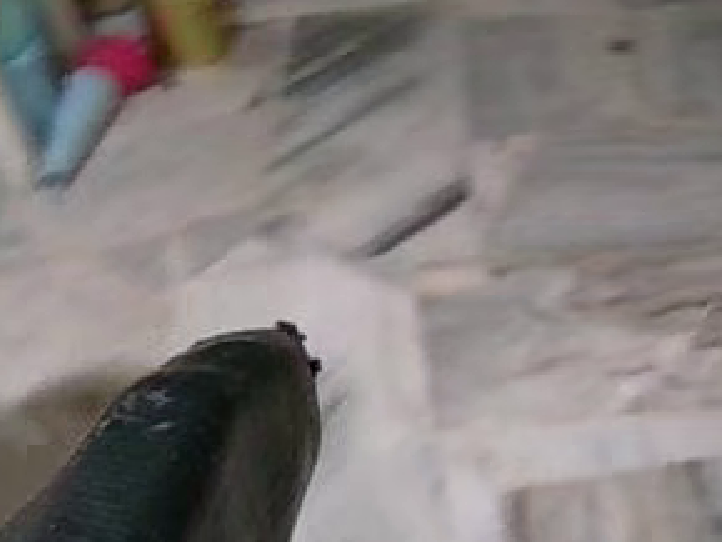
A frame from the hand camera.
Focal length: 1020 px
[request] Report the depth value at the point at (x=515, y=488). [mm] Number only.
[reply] 1010
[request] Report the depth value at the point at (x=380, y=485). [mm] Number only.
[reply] 1045
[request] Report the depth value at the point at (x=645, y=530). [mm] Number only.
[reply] 940
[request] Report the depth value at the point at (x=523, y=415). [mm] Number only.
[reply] 1082
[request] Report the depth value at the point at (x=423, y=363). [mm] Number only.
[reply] 1173
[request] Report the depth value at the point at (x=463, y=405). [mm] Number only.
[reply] 1111
